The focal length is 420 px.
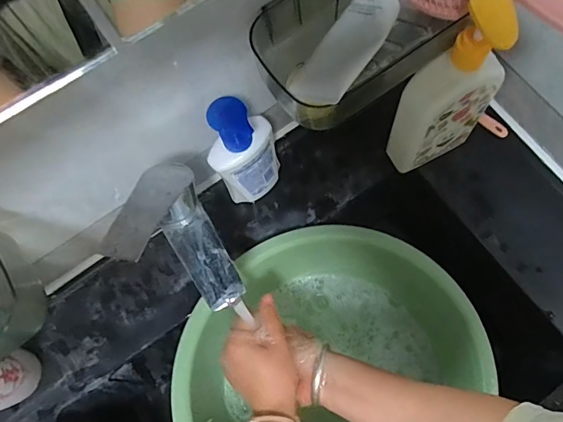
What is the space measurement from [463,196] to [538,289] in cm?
14.1

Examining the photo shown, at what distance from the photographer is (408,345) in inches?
21.14

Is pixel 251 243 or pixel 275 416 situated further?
pixel 251 243

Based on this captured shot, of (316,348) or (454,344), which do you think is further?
(454,344)

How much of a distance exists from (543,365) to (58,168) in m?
0.573

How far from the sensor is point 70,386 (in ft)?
1.636

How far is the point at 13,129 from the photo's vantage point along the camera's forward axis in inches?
12.88

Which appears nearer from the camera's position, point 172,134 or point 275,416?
point 275,416

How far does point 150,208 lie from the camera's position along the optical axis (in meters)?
0.354

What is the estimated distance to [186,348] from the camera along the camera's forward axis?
1.499 ft

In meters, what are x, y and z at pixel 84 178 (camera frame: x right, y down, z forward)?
(-0.186, -0.030, 0.424)

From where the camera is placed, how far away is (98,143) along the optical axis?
0.398 metres

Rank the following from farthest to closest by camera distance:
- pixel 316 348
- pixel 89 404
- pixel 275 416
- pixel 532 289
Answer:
pixel 89 404, pixel 532 289, pixel 316 348, pixel 275 416

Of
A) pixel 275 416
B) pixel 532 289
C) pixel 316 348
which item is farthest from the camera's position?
pixel 532 289

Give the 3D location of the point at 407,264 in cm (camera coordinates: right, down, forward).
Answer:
(15.2, 6.5, 49.5)

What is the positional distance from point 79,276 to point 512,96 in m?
0.576

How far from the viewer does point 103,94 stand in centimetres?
34.9

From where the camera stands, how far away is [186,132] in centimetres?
45.6

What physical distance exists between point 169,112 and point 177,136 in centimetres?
4.2

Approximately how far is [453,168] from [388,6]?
0.226 m

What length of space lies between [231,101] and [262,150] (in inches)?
2.88

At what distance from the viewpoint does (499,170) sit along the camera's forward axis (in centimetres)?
51.1

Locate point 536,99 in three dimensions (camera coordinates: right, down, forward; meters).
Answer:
(0.293, -0.128, 0.470)
